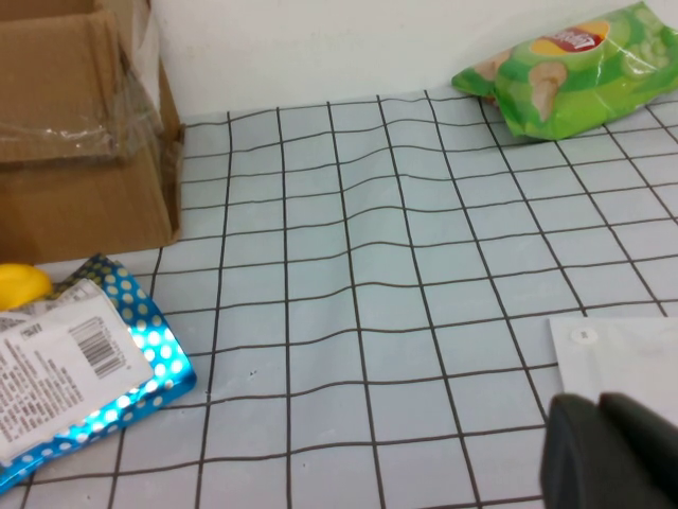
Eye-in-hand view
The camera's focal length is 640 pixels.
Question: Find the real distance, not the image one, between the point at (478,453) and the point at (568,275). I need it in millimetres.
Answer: 165

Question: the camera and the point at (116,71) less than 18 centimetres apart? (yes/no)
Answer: No

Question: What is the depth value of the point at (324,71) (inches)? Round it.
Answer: 25

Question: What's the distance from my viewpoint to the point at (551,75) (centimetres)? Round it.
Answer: 57

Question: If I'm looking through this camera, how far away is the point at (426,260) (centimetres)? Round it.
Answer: 48

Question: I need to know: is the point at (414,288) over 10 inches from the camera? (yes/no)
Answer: Yes

